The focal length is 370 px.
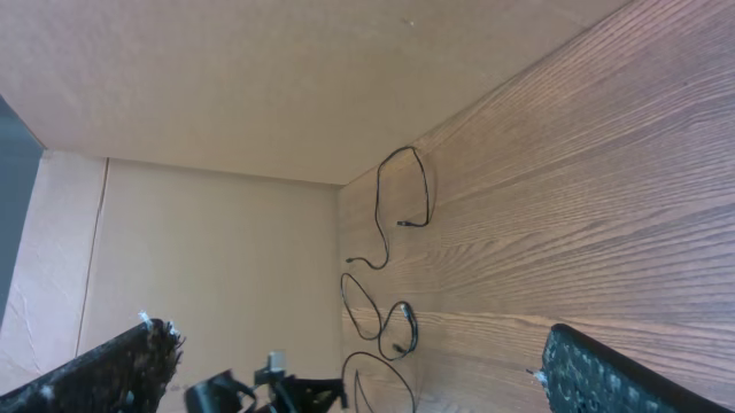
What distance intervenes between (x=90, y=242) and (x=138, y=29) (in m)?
0.667

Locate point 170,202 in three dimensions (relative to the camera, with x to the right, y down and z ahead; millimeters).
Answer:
(-532, -7, 1019)

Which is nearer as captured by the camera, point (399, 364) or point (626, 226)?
point (626, 226)

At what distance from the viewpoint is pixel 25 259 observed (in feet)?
2.802

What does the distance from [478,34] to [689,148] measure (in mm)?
281

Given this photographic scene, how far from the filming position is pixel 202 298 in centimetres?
100.4

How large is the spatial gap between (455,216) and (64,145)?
900 millimetres

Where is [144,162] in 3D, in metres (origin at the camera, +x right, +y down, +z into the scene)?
(-0.593, -0.115, 0.997)

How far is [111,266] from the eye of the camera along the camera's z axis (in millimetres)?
928

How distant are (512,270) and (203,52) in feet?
1.857

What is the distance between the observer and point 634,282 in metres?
0.426

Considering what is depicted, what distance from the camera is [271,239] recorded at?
112.0 cm

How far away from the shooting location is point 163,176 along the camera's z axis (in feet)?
3.354

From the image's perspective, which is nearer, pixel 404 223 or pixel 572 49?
pixel 572 49

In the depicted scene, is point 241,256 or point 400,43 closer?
point 400,43

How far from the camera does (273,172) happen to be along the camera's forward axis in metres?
1.069

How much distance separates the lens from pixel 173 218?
101.4 centimetres

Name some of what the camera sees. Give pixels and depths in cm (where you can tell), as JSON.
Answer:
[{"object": "cables", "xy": [426, 196]}, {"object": "cardboard wall", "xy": [230, 115], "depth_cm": 72.4}]
